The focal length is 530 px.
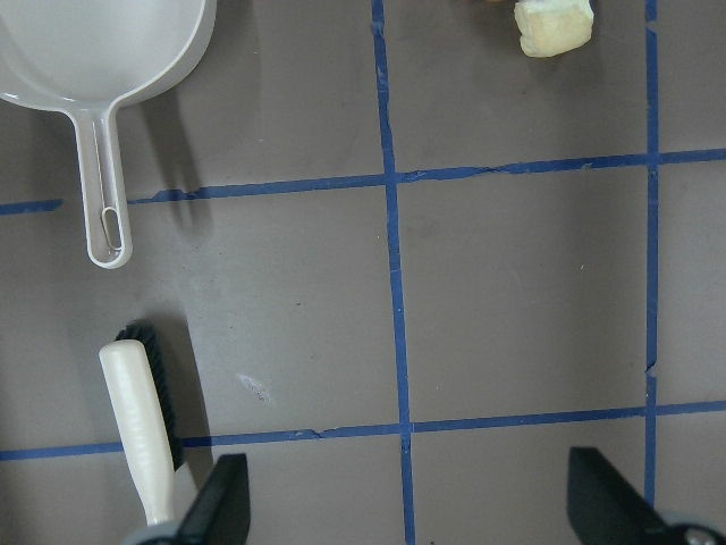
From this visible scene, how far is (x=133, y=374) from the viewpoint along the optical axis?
0.447 m

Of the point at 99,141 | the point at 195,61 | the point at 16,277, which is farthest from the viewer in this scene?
the point at 16,277

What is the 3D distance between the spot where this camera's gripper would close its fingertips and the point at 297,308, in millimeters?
344

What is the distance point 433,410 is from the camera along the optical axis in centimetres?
50.8

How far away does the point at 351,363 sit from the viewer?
19.75 inches

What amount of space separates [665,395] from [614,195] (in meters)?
0.199

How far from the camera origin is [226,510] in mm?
124

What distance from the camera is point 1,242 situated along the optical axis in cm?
48.9

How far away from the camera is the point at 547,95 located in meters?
0.465

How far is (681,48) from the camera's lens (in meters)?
0.458

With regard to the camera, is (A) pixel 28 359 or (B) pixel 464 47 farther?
(A) pixel 28 359

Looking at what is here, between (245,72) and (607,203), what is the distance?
0.344 metres

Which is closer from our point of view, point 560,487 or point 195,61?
point 195,61

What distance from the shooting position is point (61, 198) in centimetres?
48.3

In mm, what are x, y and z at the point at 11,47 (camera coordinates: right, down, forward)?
(-312, -199, 461)

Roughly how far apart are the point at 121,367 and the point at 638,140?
491mm

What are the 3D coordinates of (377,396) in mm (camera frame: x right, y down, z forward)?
(11, 119, 506)

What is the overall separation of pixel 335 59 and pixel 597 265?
0.986ft

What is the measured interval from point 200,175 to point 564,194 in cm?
33.0

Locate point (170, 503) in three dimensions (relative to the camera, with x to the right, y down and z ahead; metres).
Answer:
(-0.173, 0.205, 0.468)

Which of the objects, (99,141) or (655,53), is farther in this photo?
(655,53)

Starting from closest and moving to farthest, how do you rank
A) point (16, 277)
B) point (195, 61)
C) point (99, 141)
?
point (99, 141) < point (195, 61) < point (16, 277)

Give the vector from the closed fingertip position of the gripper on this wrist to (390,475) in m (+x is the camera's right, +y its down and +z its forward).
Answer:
(0.013, 0.141, 0.357)

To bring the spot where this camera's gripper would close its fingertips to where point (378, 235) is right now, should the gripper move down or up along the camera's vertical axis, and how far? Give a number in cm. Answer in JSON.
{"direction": "up", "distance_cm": 9.1}

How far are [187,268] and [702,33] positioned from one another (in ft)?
1.652

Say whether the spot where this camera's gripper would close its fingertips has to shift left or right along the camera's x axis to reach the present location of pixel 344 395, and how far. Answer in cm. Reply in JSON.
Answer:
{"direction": "left", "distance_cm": 3.2}

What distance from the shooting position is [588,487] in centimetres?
13.2
